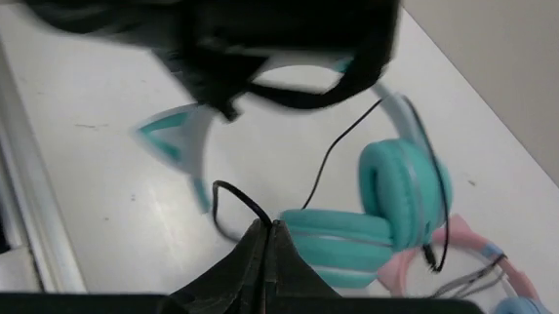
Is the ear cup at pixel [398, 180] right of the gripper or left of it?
Right
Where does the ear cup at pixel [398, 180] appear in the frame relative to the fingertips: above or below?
Above
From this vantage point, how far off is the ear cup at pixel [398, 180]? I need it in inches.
Around 10.9 inches
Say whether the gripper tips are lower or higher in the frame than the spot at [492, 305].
Higher
